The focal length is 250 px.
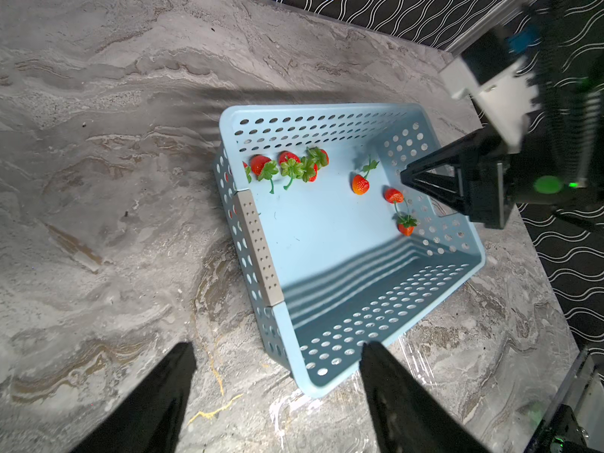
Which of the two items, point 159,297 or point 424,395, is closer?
point 424,395

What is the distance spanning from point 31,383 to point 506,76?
0.413 meters

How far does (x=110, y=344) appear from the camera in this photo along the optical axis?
7.35 inches

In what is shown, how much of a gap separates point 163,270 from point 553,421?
2.187ft

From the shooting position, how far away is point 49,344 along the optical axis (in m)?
0.168

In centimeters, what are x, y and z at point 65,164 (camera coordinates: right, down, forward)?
(-19.8, -4.9, 19.3)

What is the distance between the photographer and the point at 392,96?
1.584 ft

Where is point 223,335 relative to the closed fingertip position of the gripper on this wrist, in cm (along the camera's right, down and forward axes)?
(-6.5, 4.7, 13.5)

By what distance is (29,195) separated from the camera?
0.582 ft

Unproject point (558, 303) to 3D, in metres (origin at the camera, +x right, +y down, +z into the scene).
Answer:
(0.570, 0.160, 0.626)

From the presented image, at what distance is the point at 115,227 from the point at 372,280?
29.4cm

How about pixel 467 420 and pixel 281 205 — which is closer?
pixel 281 205

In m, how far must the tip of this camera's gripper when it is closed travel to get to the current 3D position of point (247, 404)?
0.174

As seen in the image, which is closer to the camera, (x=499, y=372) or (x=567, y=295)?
(x=499, y=372)

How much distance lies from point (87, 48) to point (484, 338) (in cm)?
63.6

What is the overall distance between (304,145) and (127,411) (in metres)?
0.292

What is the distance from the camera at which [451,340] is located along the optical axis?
0.399 m

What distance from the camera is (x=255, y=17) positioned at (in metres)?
0.345

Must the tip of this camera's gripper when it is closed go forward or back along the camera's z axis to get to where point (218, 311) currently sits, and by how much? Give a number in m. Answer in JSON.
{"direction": "forward", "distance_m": 0.137}

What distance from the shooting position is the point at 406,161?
38.9 cm

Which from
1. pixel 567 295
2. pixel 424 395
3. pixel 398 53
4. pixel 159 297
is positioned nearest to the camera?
pixel 424 395

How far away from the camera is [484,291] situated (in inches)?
18.81

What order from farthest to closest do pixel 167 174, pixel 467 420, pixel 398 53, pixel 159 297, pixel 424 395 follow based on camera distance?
pixel 398 53 → pixel 467 420 → pixel 167 174 → pixel 159 297 → pixel 424 395

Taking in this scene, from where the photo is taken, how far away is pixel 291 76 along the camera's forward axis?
1.163 feet

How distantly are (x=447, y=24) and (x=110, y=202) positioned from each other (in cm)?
78.3

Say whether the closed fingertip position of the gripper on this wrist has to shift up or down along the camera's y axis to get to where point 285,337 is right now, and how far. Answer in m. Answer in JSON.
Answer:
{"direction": "down", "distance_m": 0.029}

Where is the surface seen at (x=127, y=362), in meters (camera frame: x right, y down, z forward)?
(-0.136, 0.099, 0.190)
